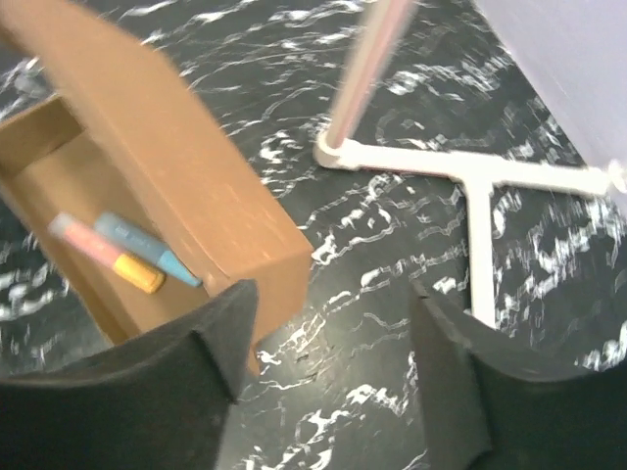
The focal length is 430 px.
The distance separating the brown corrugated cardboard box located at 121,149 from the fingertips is 14.2 cm.
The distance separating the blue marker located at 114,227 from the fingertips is 35.5 cm.
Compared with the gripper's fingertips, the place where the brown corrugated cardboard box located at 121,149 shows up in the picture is higher.
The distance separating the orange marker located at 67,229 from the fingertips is 38.2 cm.
